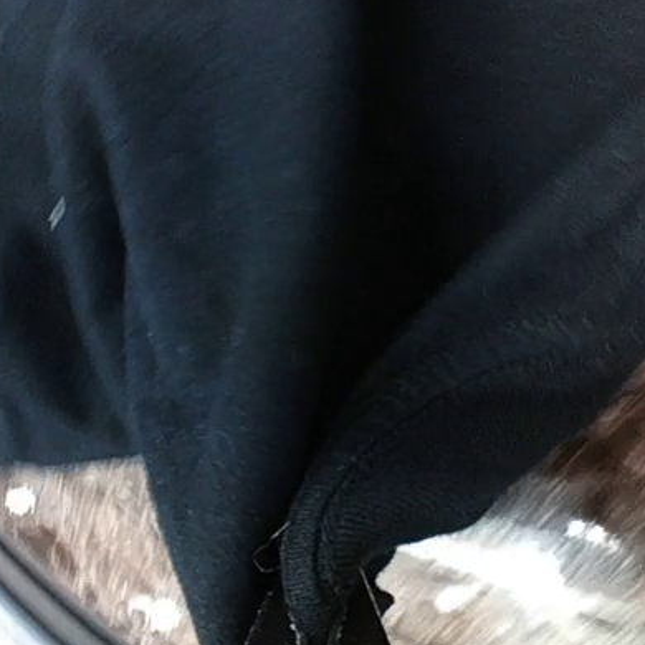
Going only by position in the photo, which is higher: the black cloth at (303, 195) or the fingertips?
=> the black cloth at (303, 195)
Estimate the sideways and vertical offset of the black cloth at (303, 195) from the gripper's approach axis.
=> left: 0.4 centimetres / up: 4.8 centimetres
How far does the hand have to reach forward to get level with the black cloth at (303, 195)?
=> 6.9 centimetres
